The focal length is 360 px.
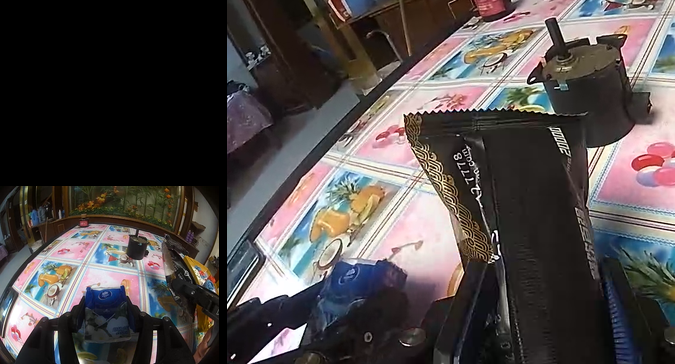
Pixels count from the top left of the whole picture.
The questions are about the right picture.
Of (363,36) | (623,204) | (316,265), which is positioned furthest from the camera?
(363,36)

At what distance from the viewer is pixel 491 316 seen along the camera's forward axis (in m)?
0.10

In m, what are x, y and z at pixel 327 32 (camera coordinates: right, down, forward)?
(-0.844, -0.933, 2.138)

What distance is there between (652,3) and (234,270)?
60.6 centimetres

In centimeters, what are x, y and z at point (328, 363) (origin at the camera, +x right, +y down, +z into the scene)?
(-3.3, 4.4, 7.9)

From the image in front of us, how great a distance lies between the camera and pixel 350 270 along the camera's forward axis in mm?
198

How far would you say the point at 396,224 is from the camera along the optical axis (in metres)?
0.29

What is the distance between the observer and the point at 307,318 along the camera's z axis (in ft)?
0.66

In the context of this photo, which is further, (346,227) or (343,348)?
(346,227)

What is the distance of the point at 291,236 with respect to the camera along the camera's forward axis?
14.46 inches

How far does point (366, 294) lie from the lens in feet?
0.59

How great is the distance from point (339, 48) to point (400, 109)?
2039mm

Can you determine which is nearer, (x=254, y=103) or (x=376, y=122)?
(x=376, y=122)

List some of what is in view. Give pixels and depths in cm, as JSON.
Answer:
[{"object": "black pouch", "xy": [533, 273], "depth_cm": 10.1}, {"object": "black motor", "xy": [586, 102], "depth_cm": 21.3}]

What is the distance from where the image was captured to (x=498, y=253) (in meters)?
0.11

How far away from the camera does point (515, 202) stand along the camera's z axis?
0.381 feet

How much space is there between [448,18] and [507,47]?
1.14 meters

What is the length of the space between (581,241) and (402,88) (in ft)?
1.40
